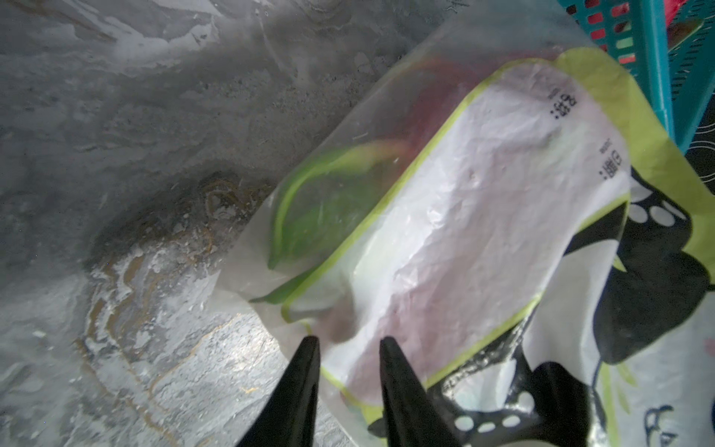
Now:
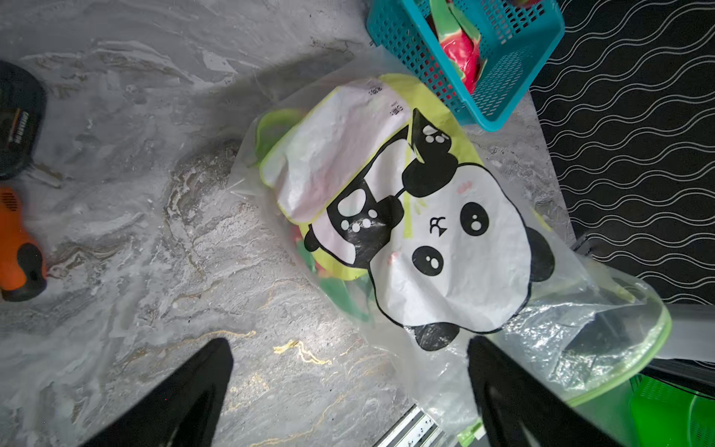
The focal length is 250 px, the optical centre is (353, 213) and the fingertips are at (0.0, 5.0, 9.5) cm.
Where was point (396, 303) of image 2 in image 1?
out of view
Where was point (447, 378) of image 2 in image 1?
out of view
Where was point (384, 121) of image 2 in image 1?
[587, 196]
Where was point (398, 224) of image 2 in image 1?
[589, 437]
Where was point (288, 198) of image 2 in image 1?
[345, 354]
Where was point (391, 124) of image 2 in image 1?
[596, 202]
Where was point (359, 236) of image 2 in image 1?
[489, 440]
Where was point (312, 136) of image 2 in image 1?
[408, 224]
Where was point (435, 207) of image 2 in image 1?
[651, 383]
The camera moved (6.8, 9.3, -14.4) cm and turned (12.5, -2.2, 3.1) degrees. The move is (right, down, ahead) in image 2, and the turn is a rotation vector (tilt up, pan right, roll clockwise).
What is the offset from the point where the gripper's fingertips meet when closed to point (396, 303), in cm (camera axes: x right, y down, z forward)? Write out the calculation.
Match in image 1: out of view, so can't triangulate
Depth ≈ 22.6 cm
Right of the camera ≈ 3.9 cm
Down from the camera ≈ 7.6 cm
Offset = (right, down, depth) - fingertips = (3.9, 7.6, 22.6) - (0.0, 5.0, 9.5) = (3.9, 2.6, 13.1) cm
Would the fingertips close on that exact spot? no
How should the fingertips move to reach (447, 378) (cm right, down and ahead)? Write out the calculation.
Match in image 1: out of view, so can't triangulate
Depth ≈ 24.5 cm
Right of the camera ≈ 9.3 cm
Down from the camera ≈ 15.2 cm
Offset = (right, down, depth) - fingertips = (9.3, 15.2, 24.5) - (0.0, 5.0, 9.5) = (9.3, 10.2, 15.0) cm
Would the fingertips close on that exact spot? no
